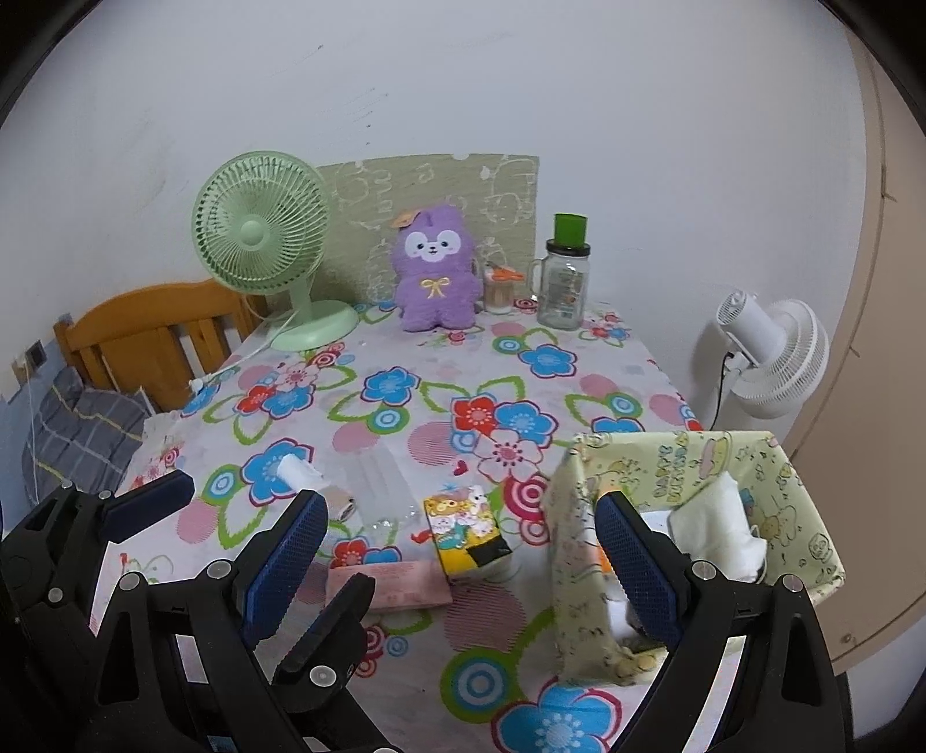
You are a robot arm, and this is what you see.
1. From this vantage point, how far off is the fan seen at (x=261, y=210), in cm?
Around 36.5 centimeters.
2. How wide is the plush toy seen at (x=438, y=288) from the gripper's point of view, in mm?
127 millimeters, roughly.
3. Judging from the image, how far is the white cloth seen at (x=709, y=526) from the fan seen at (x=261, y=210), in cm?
Close to 57.8 centimeters.
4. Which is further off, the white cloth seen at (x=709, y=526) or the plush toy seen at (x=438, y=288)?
The plush toy.
